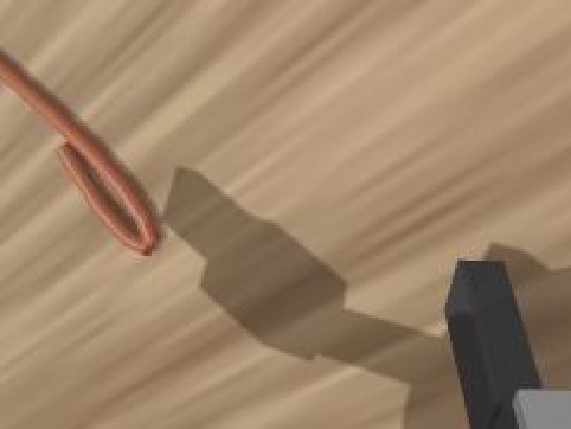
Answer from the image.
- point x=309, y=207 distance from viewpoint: 16.2 cm
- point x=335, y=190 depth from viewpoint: 15.8 cm
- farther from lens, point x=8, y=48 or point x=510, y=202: point x=8, y=48
